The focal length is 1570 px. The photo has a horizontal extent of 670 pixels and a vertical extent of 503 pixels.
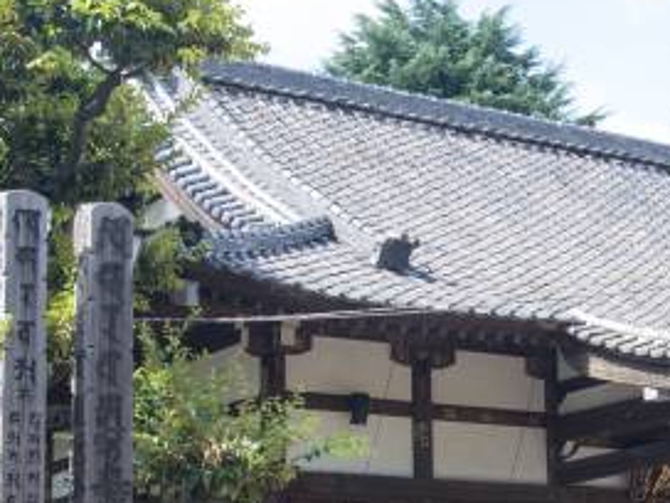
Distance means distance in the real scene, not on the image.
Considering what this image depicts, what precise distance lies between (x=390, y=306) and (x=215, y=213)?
13.1 ft

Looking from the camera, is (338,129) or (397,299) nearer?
(397,299)

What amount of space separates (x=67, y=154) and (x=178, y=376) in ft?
7.03

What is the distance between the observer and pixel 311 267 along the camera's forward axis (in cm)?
1657

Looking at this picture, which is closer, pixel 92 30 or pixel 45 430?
pixel 45 430

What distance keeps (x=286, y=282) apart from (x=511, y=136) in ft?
35.2

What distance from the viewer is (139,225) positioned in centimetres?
1543

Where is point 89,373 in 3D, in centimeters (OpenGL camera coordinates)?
(-161, -82, -1066)

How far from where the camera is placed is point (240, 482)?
1268cm

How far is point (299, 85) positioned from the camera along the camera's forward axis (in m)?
24.3

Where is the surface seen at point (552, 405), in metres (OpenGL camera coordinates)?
(2.60, -1.84, -18.60)

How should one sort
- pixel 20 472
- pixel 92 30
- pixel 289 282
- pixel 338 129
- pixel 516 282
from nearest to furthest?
pixel 20 472 < pixel 92 30 < pixel 289 282 < pixel 516 282 < pixel 338 129

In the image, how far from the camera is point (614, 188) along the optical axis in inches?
986

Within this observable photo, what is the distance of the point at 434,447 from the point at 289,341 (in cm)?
261

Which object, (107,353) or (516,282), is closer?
(107,353)

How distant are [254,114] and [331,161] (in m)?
1.52

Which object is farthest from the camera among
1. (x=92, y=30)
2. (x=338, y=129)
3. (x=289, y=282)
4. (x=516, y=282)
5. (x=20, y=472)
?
(x=338, y=129)

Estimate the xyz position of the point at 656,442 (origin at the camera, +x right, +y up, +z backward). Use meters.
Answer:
(3.69, -2.19, -17.75)

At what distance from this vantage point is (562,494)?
719 inches

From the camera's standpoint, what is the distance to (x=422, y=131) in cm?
2471

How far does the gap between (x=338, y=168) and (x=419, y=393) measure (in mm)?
5237

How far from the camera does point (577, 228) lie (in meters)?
22.4

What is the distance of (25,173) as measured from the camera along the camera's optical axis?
13495 millimetres
